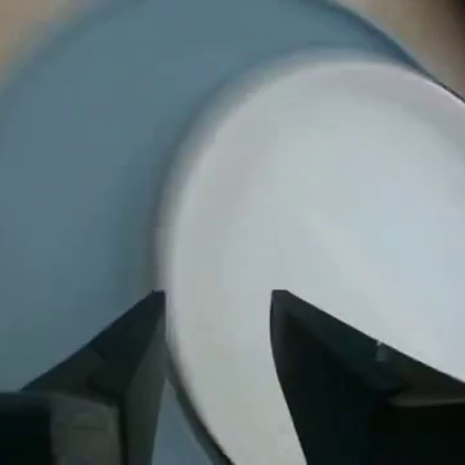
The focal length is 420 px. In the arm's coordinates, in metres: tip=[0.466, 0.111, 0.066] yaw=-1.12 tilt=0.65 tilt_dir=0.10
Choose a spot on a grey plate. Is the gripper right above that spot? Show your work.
Grey plate: at (43, 273)
Going straight down, the gripper lands at: (172, 315)
Offset right in the picture ≈ -0.046 m
Offset up in the picture ≈ 0.015 m
Picture right, in the arm's axes = (cos(yaw), sin(yaw)) = (cos(-1.12), sin(-1.12)) = (0.436, -0.900)
Picture up, in the arm's axes = (-sin(yaw), cos(yaw)) = (0.900, 0.436)
Move = offset right × picture right + offset up × picture up = -0.046 × (0.436, -0.900) + 0.015 × (0.900, 0.436) = (-0.007, 0.048) m
Target = tip + move = (0.466, 0.111) + (-0.007, 0.048) = (0.459, 0.159) m
Distance to move = √((-0.007)² + 0.048²) = 0.049 m
Lined up (within 0.02 m)? 0.049 ≥ 0.02, so no
